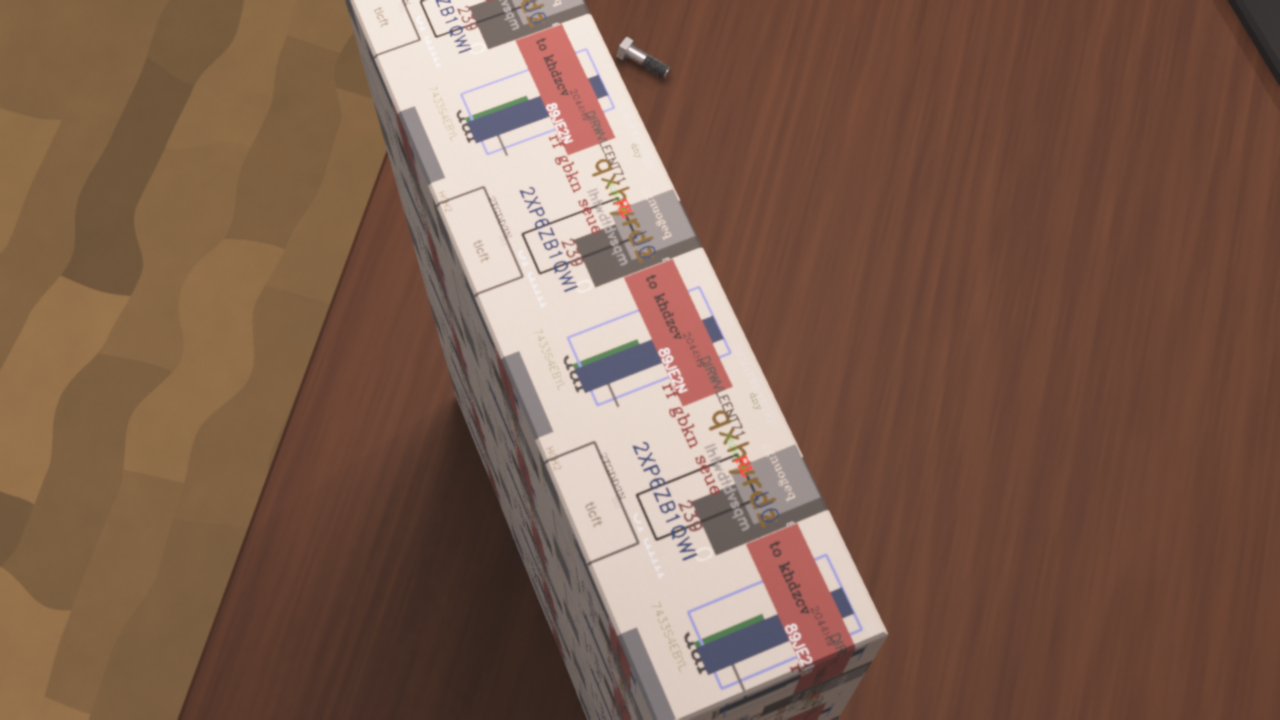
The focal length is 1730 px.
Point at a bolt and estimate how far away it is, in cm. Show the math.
Location: (642, 58)
Edge pixels: (619, 44), (668, 74)
Apparent size = √((668 - 619)² + (74 - 44)²) = 57 px
Real size ≈ 2.5 cm
Depth = focal length × real size / apparent size = 1730 × 2.5 / 57 = 75.9 cm
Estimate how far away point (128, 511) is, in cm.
134.6
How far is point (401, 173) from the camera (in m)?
0.47
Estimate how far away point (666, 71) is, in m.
0.73
